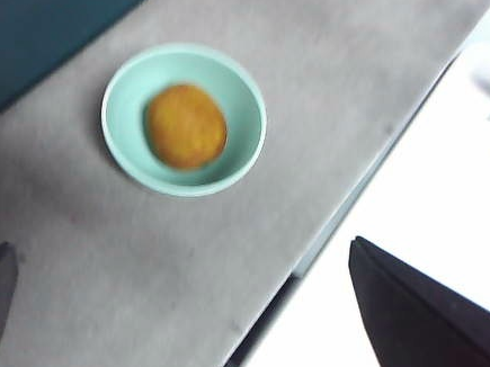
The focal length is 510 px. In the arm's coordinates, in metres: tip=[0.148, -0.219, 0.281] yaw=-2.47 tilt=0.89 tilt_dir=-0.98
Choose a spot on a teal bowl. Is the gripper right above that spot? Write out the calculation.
Teal bowl: at (166, 65)
Going straight down, the gripper lands at: (151, 366)
Gap right in the image ≈ 0.003 m
Gap up in the image ≈ 0.217 m
Image right, in the arm's axes = (cos(yaw), sin(yaw)) = (cos(-2.47), sin(-2.47)) = (-0.783, -0.622)
Image up, in the arm's axes = (-sin(yaw), cos(yaw)) = (0.622, -0.783)
Move = gap right · image right + gap up · image up = 0.003 · (-0.783, -0.622) + 0.217 · (0.622, -0.783) = (0.133, -0.172) m
Target = tip + move = (0.148, -0.219) + (0.133, -0.172) = (0.281, -0.391) m
Length of the move = √(0.133² + (-0.172)²) = 0.217 m
Lined up (within 0.02 m)? 0.217 ≥ 0.02, so no
